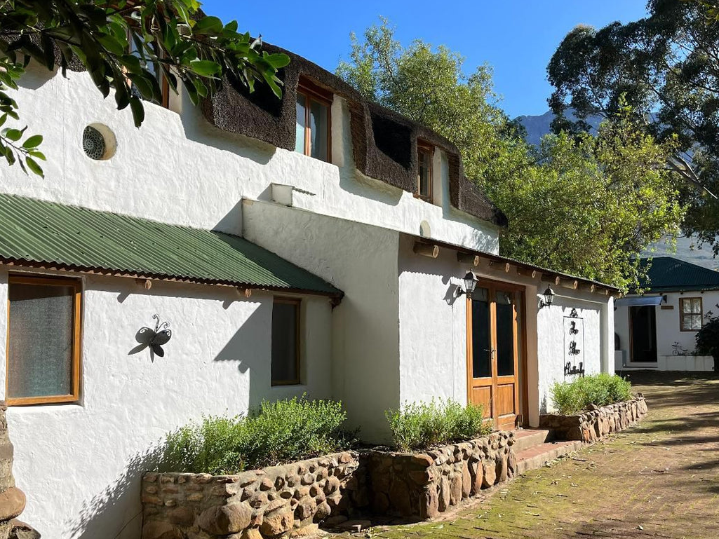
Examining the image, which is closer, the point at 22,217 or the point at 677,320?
the point at 22,217

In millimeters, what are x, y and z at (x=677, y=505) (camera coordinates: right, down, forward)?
(3600, 2665, 7944)

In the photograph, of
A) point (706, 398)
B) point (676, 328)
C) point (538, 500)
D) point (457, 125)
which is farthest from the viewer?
point (676, 328)

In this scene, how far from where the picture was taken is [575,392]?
13.0 meters

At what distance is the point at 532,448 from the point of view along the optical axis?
11236 mm

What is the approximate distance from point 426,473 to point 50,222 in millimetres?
4741

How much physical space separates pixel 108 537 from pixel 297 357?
3380mm

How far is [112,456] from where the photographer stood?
6.58 meters

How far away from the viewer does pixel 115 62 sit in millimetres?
3182

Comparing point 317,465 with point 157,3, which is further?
point 317,465

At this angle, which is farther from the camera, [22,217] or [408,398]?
[408,398]

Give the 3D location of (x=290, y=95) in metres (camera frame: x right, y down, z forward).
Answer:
(-1.10, -2.76, 11.39)

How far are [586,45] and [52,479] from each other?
37.6m

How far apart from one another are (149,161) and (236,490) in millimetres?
4632

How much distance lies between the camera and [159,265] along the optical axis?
24.0 ft

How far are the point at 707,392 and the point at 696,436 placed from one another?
760 centimetres

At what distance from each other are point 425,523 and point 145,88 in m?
5.97

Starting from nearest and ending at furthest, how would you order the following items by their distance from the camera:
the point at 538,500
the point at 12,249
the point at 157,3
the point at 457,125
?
the point at 157,3 < the point at 12,249 < the point at 538,500 < the point at 457,125

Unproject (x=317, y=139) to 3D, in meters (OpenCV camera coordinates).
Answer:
(-0.74, -2.28, 12.54)

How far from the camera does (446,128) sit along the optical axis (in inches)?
910

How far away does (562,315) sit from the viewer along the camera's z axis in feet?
46.0

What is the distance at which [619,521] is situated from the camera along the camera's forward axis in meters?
7.36

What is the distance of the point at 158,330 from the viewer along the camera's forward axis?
23.5 ft
